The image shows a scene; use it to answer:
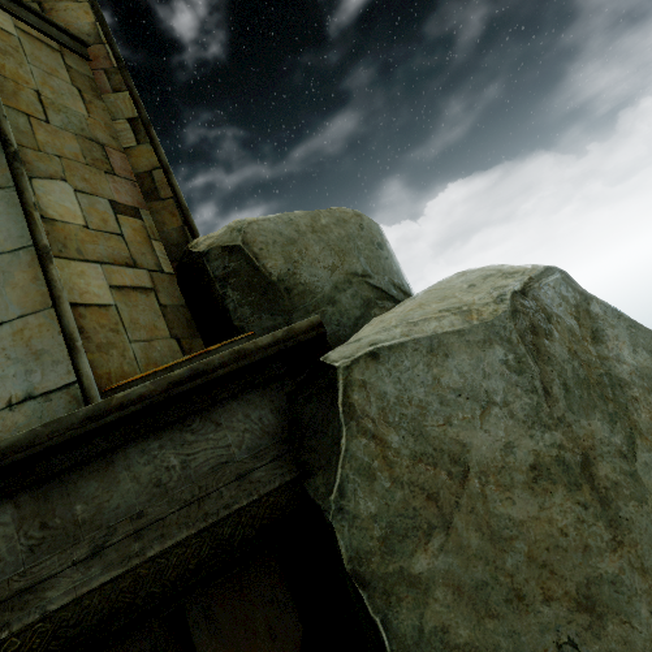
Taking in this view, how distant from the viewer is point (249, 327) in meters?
3.83

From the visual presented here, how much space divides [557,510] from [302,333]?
1.88 m

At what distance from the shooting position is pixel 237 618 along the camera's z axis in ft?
8.47

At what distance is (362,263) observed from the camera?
15.1 feet

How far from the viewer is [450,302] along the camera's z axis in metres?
3.18

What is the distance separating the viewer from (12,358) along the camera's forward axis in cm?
271

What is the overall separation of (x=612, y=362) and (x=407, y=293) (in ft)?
7.37

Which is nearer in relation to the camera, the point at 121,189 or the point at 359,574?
the point at 359,574

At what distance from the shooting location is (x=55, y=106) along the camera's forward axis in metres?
4.08

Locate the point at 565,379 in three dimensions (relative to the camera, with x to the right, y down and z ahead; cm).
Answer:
(156, 34, 286)

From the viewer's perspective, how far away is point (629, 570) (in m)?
2.51

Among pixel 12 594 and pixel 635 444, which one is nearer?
pixel 12 594

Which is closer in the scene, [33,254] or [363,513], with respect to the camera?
[363,513]

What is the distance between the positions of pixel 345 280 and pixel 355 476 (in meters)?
2.29

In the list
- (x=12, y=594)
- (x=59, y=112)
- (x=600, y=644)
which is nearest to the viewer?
(x=12, y=594)

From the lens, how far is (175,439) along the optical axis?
2796 millimetres

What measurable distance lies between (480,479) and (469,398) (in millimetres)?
453

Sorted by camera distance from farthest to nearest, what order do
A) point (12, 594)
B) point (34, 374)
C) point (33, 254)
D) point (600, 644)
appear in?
point (33, 254), point (34, 374), point (600, 644), point (12, 594)

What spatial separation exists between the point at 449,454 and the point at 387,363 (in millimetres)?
628

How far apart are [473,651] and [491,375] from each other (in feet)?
4.74

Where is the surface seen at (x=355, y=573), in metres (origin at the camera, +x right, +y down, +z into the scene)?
(0.16, 1.34, 2.39)

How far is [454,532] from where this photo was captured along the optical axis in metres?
2.46

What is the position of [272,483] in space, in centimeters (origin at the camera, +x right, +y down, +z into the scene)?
(-35, 99, 272)
